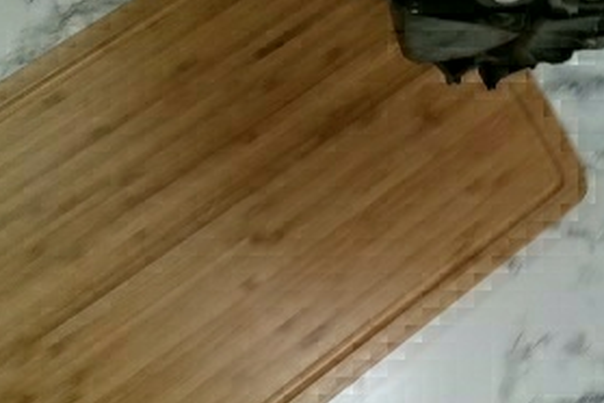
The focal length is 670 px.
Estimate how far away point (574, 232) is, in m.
0.47
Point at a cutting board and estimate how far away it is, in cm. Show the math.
Location: (208, 258)
Endpoints: (100, 21), (334, 394)
Apparent span = sqrt((334 - 100)^2 + (394 - 21)^2) = 440 px
Real span ≈ 29.6 cm
Distance from the camera = focal length * real span / apparent span = 670 * 29.6 / 440 = 45.1 cm
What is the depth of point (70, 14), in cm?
47.8
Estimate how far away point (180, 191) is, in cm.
43.9
